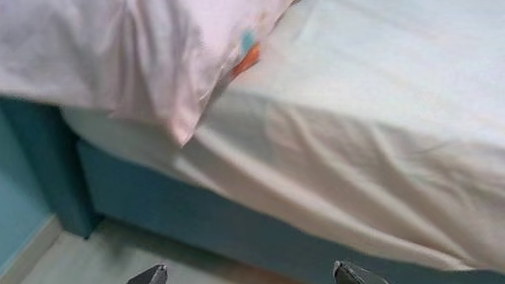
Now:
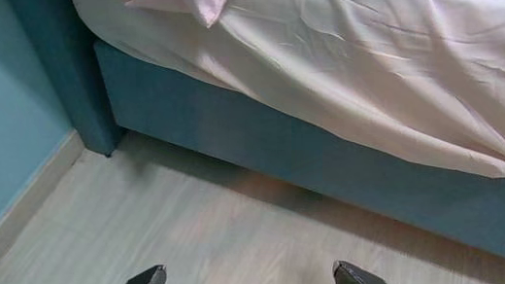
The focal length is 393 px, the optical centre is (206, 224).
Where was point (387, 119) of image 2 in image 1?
[346, 218]
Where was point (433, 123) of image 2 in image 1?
[386, 223]
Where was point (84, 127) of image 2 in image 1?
[64, 212]
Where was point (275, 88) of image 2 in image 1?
[244, 188]
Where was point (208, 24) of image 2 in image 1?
[183, 144]
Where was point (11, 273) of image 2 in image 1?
out of view
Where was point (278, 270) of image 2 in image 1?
out of view
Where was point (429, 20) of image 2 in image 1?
[373, 141]
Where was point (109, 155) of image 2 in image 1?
[86, 237]
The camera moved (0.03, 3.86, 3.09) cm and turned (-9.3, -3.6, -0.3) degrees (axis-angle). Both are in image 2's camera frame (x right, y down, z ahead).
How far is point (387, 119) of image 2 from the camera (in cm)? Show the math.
In image 1: (346, 218)
Lens distortion: small
Without the rotation = (346, 218) rotated by (9.3, 3.6, 0.3) degrees = (377, 153)
Parallax in y = 153 - 119 = 34 px
Pixels from centre = 153 - 224 = -71 px
Depth = (focal length * move down - pixels from centre * move ahead) / parallax = (393 * 3.86 - (-71) * 3.09) / 34 = (1516.98 - (-219.39)) / 34 = 1736.37 / 34 = 51.1 cm
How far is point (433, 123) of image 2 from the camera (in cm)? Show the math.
In image 1: (386, 223)
Lens distortion: small
Without the rotation = (386, 223) rotated by (9.3, 3.6, 0.3) degrees = (420, 159)
Parallax in y = 159 - 123 = 36 px
Pixels from centre = 159 - 224 = -65 px
Depth = (focal length * move down - pixels from centre * move ahead) / parallax = (393 * 3.86 - (-65) * 3.09) / 36 = (1516.98 - (-200.85)) / 36 = 1717.83 / 36 = 47.7 cm
